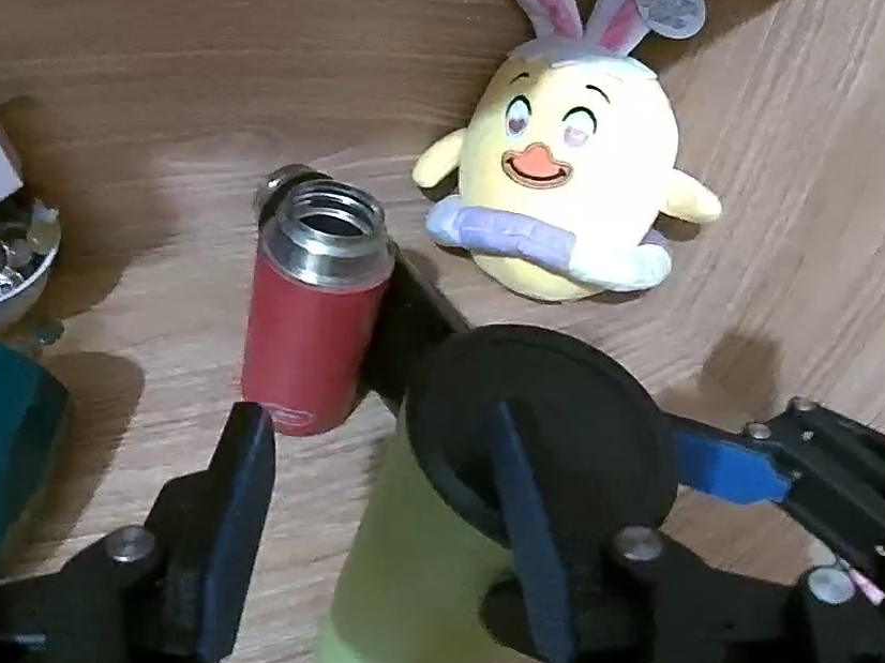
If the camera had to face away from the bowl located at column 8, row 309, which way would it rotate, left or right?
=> right
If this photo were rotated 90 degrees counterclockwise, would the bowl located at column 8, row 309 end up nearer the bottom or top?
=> bottom
